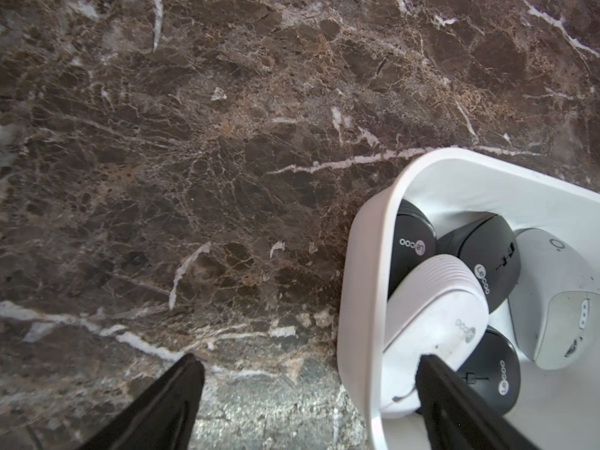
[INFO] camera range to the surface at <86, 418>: 0.13 m
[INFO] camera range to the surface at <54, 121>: 0.14 m
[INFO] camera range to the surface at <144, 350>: 0.14 m
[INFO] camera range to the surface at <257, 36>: 0.18 m
